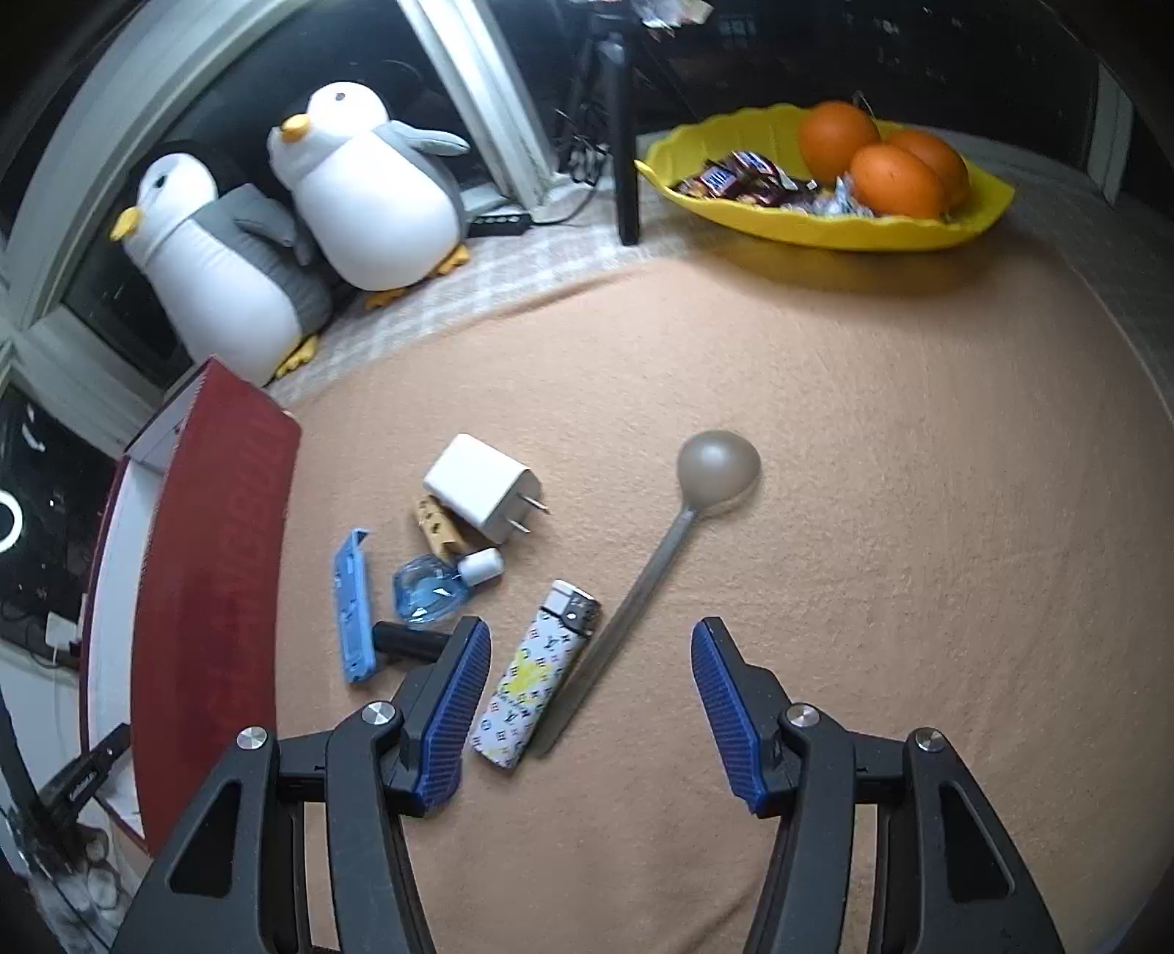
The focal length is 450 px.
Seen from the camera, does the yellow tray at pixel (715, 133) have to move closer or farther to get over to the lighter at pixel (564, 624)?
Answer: Closer
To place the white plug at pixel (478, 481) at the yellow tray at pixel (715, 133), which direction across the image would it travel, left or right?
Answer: Right
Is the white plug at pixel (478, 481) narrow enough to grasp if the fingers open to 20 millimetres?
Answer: No
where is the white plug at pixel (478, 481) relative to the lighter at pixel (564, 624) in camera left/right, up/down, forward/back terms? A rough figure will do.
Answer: Left by 40 millimetres, up by 58 millimetres, forward by 24 millimetres
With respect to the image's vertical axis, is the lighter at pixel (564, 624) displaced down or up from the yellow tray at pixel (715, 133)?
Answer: Down
